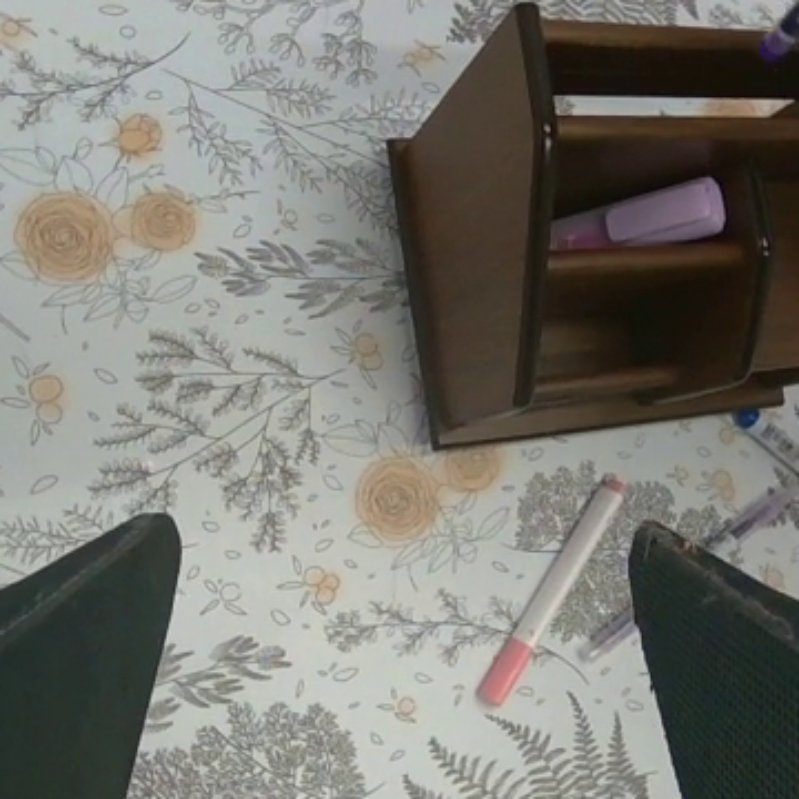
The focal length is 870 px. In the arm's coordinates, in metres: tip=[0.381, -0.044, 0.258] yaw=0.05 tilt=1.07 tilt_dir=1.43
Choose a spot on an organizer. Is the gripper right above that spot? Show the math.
Organizer: pixel (538, 340)
Going straight down, the gripper lands at: (217, 559)
Offset right in the picture ≈ 0.096 m
Offset up in the picture ≈ 0.077 m
Picture right, in the arm's axes = (cos(yaw), sin(yaw)) = (cos(0.05), sin(0.05)) = (0.999, 0.050)
Picture up, in the arm's axes = (-sin(yaw), cos(yaw)) = (-0.050, 0.999)
Move = offset right × picture right + offset up × picture up = 0.096 × (0.999, 0.050) + 0.077 × (-0.050, 0.999) = (0.092, 0.082) m
Target = tip + move = (0.381, -0.044) + (0.092, 0.082) = (0.473, 0.038) m
Length of the move = √(0.092² + 0.082²) = 0.123 m
Lined up (within 0.02 m)? 0.123 ≥ 0.02, so no
